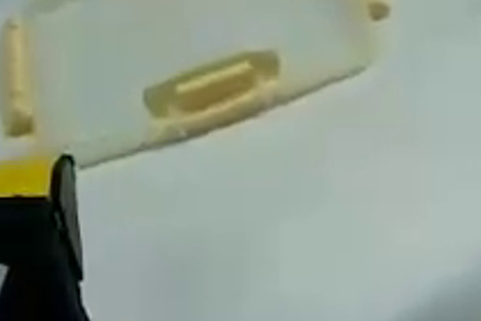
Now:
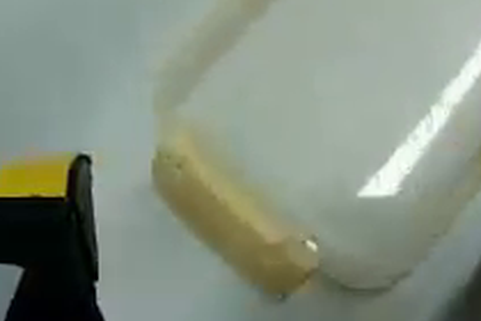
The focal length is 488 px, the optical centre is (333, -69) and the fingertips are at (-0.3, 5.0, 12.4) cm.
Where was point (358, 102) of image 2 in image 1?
[123, 63]
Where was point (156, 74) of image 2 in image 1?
out of view
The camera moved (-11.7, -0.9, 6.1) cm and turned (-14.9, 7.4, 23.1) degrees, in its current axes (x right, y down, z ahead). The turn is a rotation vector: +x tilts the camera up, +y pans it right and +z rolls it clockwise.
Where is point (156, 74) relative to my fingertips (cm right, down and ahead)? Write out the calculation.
Match in image 1: out of view, so can't triangulate
Depth ≈ 16.8 cm
Right of the camera ≈ -6.6 cm
Down from the camera ≈ 5.3 cm
From the fingertips = (right, down, depth) - fingertips = (-6.6, 5.3, 16.8) - (-0.3, 5.0, 12.4) = (-6.3, 0.3, 4.4) cm
Between the fingers? no
